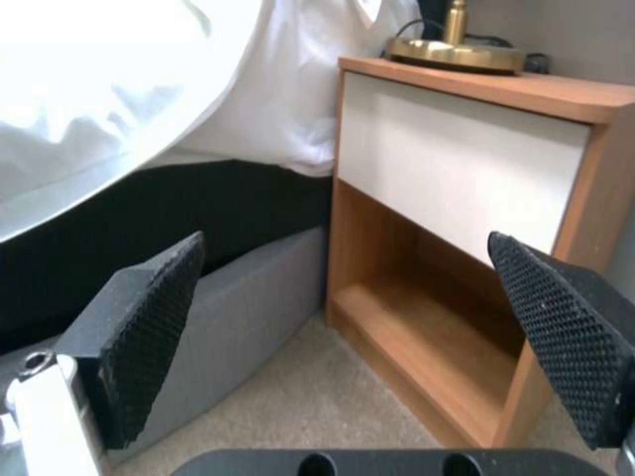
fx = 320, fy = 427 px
Which is the more faraway one, the spot at x=478, y=429 or the spot at x=360, y=248?
Answer:
the spot at x=360, y=248
Would the spot at x=450, y=309 be farther from the viewpoint than the spot at x=282, y=83?
Answer:
yep
Is the distance from the camera to the spot at x=85, y=186 smaller than the distance from the camera to the spot at x=296, y=414?
Answer:
yep
